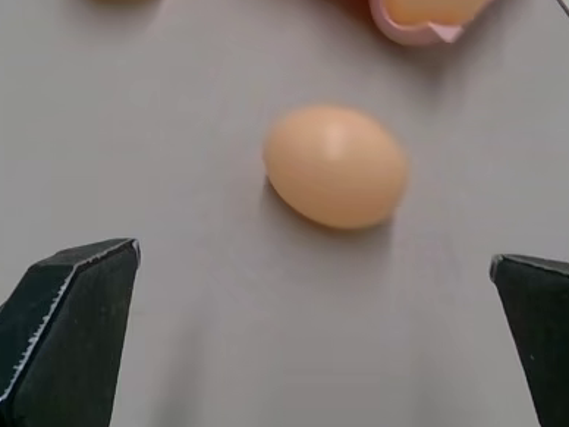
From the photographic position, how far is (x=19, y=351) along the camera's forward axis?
0.061 metres

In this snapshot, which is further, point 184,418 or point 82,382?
point 184,418

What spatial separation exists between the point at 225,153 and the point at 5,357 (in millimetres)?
151

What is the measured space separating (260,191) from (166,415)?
3.17 inches

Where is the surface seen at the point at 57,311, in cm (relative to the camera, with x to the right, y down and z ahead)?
(-2.6, 1.1, 6.6)

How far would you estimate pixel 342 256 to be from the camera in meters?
0.196

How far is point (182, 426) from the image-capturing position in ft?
0.521

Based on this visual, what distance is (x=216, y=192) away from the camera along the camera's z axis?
0.649 ft

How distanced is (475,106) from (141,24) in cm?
14.1

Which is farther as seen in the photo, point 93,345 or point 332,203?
point 332,203

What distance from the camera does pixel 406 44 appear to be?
25.0 centimetres

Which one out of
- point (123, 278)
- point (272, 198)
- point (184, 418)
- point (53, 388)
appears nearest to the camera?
point (53, 388)

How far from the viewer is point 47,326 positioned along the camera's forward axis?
0.210 ft

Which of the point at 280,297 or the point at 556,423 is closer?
the point at 556,423

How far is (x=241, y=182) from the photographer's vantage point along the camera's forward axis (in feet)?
0.663

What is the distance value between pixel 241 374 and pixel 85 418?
9.9 cm

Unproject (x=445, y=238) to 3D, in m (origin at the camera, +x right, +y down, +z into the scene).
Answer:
(0.057, 0.009, 0.208)

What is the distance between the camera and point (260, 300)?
18.2cm

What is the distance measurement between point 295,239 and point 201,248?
32 millimetres

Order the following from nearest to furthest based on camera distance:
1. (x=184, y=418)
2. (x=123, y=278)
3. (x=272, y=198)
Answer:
(x=123, y=278) < (x=184, y=418) < (x=272, y=198)

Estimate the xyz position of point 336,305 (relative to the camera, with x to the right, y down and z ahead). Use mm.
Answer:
(17, 30, 186)

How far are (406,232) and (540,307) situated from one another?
4.67 inches

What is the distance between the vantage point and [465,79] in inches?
10.07
